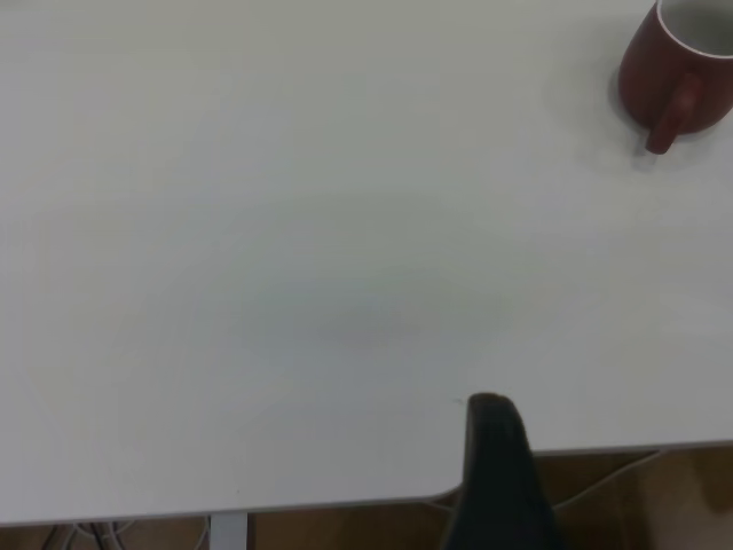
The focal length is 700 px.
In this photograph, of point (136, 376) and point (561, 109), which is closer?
point (136, 376)

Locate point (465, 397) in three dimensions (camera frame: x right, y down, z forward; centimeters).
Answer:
(6.2, 7.7, 47.7)

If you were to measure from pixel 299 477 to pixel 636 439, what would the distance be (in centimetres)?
22.3

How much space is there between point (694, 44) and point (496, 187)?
0.610 feet

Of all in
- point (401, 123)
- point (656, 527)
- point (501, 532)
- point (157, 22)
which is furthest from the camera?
point (656, 527)

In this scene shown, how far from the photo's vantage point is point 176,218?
537mm

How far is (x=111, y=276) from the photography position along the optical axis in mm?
516

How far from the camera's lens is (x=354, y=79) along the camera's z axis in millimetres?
596

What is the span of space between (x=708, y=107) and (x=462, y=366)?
272mm

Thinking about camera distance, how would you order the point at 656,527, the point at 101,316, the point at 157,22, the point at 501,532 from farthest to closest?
the point at 656,527
the point at 157,22
the point at 101,316
the point at 501,532

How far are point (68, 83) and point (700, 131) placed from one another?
51.9 centimetres

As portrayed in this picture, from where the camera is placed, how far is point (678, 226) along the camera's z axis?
0.537 m

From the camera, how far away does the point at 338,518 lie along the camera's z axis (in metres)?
1.223

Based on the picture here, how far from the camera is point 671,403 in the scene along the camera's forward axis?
0.478m

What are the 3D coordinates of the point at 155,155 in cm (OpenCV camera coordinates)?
(-17.4, -10.2, 56.1)

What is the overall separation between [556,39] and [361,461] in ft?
1.313

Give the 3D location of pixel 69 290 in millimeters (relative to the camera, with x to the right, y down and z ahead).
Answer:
(-220, 5, 511)

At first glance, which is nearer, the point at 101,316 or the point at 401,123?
the point at 101,316

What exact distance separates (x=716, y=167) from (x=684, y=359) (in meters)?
0.169

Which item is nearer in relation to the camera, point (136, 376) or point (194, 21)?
point (136, 376)

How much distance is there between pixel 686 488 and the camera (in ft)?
4.163

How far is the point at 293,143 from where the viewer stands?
0.567m

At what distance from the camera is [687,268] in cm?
52.2
